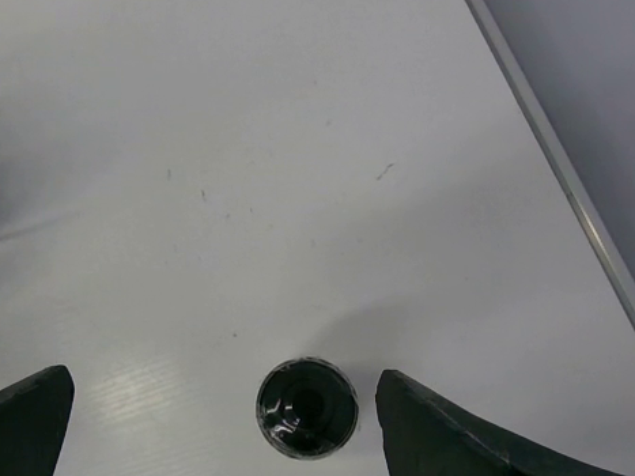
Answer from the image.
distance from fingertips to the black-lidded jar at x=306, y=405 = 6.1 inches
